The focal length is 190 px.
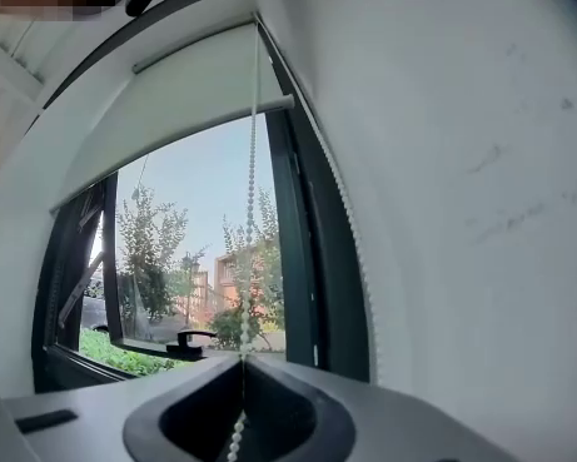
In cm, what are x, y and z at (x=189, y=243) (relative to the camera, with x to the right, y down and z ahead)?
(-27.0, 2.9, 47.3)

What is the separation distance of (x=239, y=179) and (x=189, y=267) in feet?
0.903

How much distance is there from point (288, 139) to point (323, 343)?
0.318 m

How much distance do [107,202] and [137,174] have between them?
0.164 metres

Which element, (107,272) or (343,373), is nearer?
(343,373)

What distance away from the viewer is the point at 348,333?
0.159 m

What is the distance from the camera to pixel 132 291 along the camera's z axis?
463mm

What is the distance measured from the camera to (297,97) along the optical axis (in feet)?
1.064

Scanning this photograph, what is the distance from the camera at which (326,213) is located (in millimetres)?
216

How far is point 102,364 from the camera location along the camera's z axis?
0.629ft

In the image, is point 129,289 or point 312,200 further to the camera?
point 129,289

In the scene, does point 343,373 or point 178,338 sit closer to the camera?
point 343,373

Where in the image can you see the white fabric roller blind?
(177,117)

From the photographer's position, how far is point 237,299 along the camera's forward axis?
0.431m

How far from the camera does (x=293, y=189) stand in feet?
0.914

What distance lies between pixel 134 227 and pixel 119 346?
17.05 inches

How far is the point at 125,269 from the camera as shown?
47.9 centimetres

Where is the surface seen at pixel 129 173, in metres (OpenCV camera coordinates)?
(-0.582, -0.247, 0.558)
